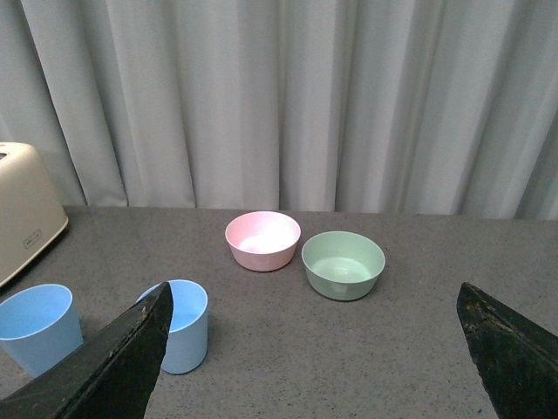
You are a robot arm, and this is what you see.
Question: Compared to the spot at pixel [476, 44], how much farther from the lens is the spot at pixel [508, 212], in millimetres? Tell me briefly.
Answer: About 142 millimetres further away.

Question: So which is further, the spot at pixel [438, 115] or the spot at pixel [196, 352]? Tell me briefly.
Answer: The spot at pixel [438, 115] is the more distant one.

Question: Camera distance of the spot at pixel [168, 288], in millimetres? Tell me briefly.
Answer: Around 98 millimetres.

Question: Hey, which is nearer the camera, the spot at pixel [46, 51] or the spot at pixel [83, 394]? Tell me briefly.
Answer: Pretty sure it's the spot at pixel [83, 394].

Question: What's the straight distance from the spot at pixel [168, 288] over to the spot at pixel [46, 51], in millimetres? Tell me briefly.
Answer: It comes to 603 millimetres.

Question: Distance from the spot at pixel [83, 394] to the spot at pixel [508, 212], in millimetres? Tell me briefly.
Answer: I get 805 millimetres.

